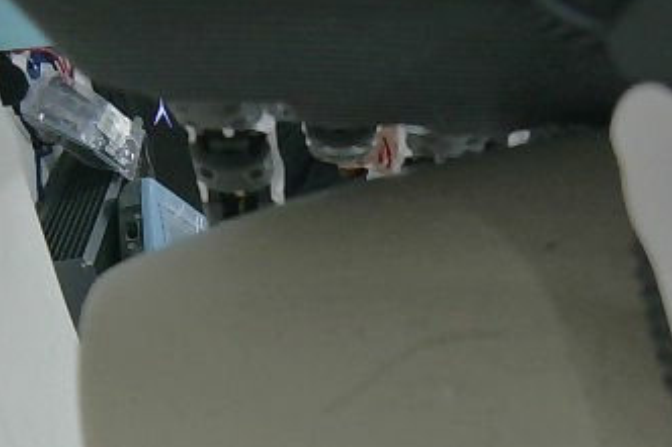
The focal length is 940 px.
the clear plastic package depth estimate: 72.1 cm
